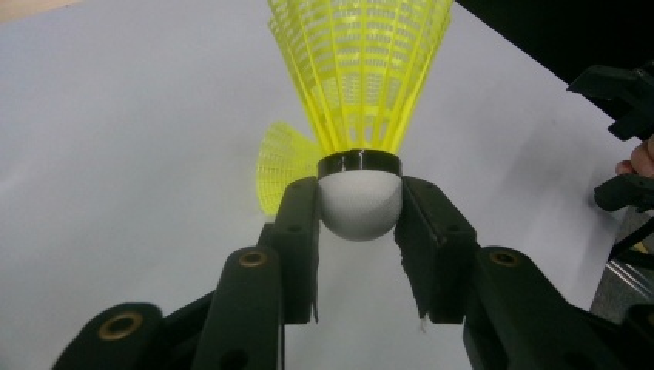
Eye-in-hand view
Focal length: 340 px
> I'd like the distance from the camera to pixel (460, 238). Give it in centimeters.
7.3
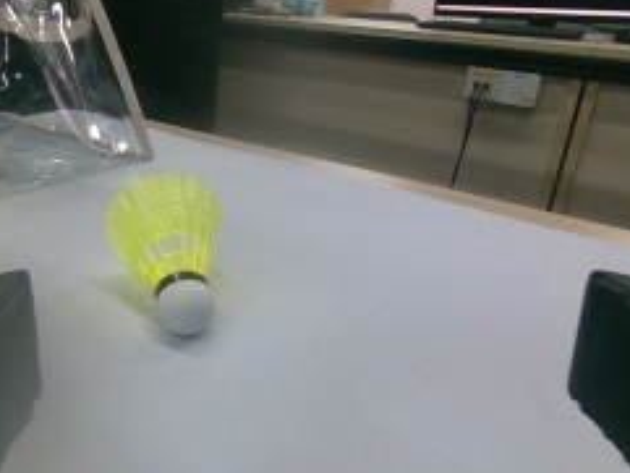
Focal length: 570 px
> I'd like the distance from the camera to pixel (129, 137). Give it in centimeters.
51.4
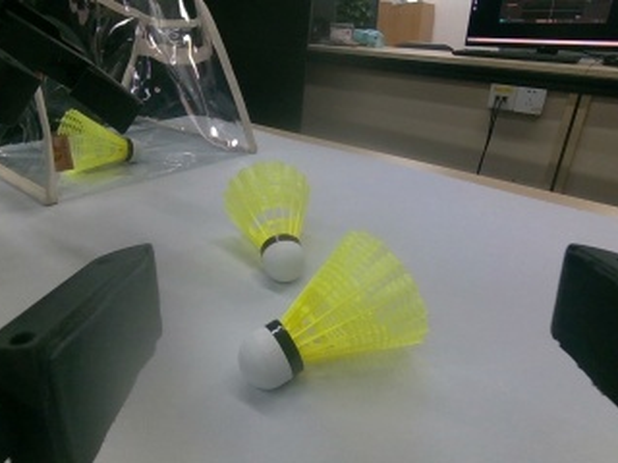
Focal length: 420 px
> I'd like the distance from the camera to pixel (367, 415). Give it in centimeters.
17.9
